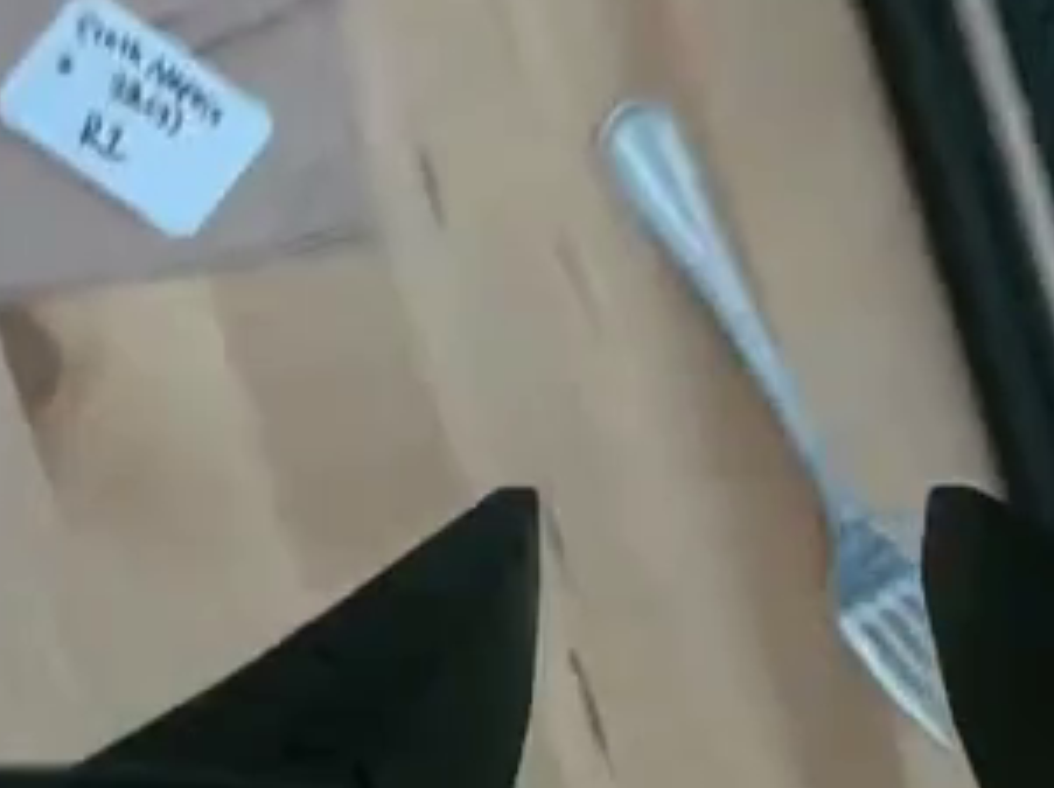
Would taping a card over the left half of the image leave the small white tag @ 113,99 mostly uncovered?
No.
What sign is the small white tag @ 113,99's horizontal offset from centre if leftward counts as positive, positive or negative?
Positive.
